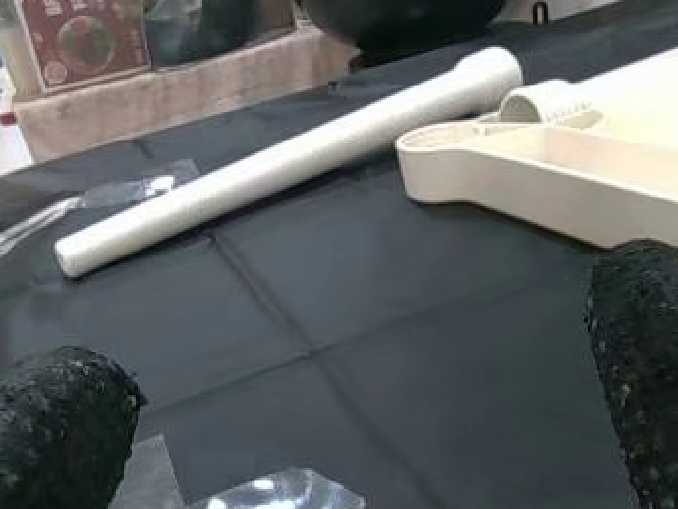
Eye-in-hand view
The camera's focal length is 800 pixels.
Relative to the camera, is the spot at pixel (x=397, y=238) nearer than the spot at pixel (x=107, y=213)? Yes.
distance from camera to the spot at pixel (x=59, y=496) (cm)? 7.6
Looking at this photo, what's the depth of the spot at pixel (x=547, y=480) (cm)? 26.0
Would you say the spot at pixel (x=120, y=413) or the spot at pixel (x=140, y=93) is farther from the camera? spot at pixel (x=140, y=93)
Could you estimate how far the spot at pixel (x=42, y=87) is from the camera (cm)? 129.6
